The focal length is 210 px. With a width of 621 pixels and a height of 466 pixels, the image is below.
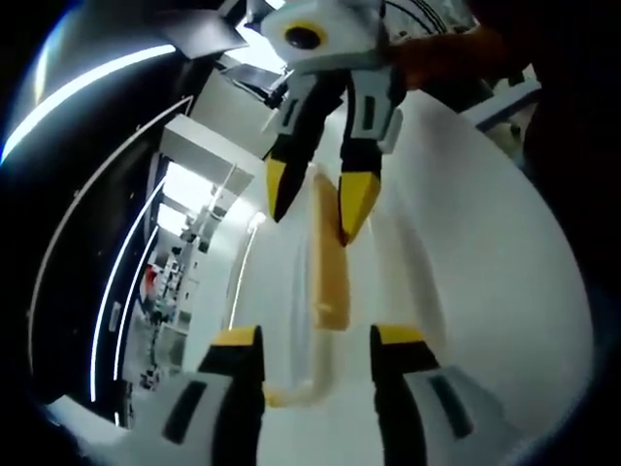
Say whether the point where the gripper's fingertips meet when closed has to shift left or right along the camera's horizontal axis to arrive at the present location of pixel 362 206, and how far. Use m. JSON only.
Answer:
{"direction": "right", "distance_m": 0.032}

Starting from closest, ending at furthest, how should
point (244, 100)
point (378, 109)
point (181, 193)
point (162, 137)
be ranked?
point (378, 109)
point (162, 137)
point (244, 100)
point (181, 193)

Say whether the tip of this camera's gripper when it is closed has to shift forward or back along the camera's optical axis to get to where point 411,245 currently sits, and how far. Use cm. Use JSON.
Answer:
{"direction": "forward", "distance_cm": 3.4}

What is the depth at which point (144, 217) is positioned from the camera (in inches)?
176.58

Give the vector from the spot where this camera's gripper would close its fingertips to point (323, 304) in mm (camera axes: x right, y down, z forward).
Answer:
(7, -13, -23)

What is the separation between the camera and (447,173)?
152 millimetres

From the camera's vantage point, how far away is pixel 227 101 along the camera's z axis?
12.494ft

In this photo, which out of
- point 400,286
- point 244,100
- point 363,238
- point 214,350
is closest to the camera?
point 214,350

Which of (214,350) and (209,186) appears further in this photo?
(209,186)

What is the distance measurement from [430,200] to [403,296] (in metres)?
0.087

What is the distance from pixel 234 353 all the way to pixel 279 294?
0.216 meters

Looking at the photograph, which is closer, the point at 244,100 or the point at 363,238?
the point at 363,238

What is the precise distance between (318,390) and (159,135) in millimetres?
5200

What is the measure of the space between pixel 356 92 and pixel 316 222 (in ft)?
0.311

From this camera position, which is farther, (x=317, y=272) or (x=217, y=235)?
(x=217, y=235)

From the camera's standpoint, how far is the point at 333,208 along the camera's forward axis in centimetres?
15.0

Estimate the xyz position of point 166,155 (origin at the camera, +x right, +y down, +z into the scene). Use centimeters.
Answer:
(-348.8, -178.9, 364.0)

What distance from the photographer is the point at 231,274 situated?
52.4cm

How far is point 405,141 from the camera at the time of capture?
0.215 meters

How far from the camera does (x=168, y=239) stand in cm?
524.6

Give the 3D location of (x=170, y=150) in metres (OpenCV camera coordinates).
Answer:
(-3.290, -1.844, 3.543)

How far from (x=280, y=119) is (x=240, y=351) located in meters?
0.170

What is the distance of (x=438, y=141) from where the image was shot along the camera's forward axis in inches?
6.79

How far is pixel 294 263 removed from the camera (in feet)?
0.957

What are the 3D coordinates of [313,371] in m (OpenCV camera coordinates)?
(0.000, 0.141, 0.171)

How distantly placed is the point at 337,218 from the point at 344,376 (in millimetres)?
136

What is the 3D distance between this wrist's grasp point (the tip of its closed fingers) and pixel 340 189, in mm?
80
